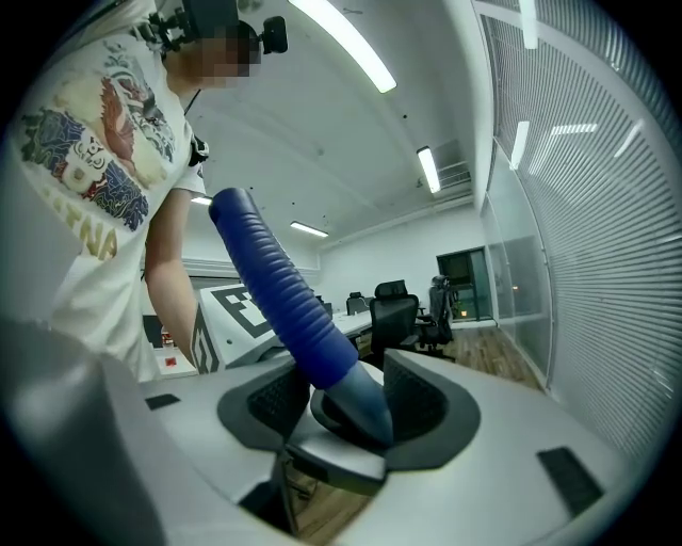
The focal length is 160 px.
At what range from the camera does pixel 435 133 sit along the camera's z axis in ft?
7.157

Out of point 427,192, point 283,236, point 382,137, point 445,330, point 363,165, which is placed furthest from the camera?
point 283,236

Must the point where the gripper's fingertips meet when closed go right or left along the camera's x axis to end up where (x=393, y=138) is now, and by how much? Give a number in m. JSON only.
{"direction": "right", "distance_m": 0.894}

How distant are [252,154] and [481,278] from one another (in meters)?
5.570

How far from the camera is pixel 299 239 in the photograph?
5236mm

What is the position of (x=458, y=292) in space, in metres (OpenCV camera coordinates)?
(2.927, 0.480, 3.617)

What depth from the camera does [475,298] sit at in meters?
3.357

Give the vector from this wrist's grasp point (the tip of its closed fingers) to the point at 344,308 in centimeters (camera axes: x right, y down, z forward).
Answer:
(1.6, 109.2, 512.3)

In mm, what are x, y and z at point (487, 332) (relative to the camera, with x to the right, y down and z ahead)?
(3004, 1223, 2617)

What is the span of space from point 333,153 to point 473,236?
362.6 centimetres

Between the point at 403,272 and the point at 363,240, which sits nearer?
the point at 403,272

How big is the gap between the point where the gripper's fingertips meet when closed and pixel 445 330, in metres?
2.296

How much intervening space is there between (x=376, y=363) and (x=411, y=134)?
3597 millimetres

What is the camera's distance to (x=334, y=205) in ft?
13.568

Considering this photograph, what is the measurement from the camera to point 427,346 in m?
2.167

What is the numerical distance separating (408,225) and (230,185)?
440.9 cm

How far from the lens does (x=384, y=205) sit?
4373 mm

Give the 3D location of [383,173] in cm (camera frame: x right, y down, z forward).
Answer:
(85.8, -224.0, 319.5)

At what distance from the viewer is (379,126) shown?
6.883 feet

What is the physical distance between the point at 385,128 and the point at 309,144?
4.347 ft

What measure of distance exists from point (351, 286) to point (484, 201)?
4090 mm

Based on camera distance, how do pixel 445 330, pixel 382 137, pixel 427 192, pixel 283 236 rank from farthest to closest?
pixel 283 236 → pixel 427 192 → pixel 382 137 → pixel 445 330

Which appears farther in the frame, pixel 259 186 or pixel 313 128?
pixel 259 186

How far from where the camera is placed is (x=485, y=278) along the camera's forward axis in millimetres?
3219

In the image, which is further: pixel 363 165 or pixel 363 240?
pixel 363 240

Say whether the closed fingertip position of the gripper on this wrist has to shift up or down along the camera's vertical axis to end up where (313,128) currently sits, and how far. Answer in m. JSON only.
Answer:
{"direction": "up", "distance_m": 2.377}

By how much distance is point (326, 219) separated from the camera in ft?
15.589
